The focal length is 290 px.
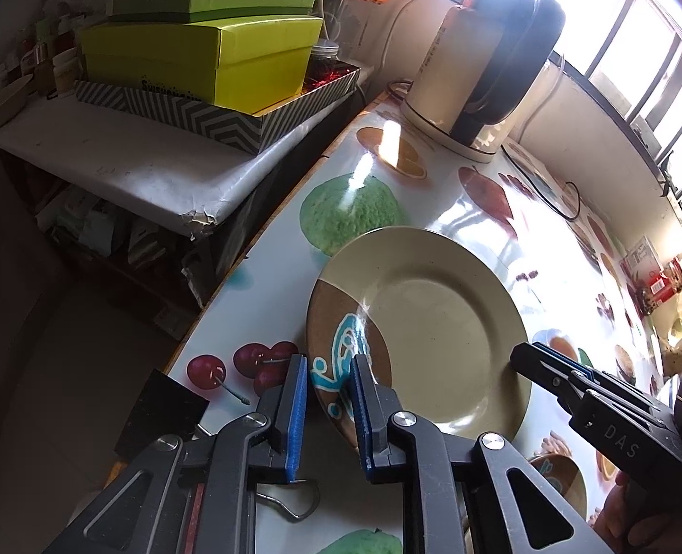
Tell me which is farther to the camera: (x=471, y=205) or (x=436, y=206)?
(x=471, y=205)

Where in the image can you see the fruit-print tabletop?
[375,195]

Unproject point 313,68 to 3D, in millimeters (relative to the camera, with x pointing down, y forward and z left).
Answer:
(-247, 279, 29)

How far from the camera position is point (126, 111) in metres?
0.208

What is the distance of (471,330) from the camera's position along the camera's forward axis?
0.165 m

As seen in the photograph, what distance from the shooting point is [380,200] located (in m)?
0.214

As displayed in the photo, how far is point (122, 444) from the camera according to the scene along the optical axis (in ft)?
0.294

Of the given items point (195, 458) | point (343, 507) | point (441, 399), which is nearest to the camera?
point (195, 458)

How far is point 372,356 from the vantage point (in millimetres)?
140

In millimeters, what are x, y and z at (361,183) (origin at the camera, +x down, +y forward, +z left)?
(-73, 218, -17)

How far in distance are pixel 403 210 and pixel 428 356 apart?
0.377ft

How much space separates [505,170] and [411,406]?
0.358 meters

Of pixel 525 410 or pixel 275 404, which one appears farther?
pixel 525 410

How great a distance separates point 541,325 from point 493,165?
231mm

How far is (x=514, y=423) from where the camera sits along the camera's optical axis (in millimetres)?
134

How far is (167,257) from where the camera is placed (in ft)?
1.287

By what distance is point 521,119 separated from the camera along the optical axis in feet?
1.412

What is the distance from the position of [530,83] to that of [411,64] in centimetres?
32.2
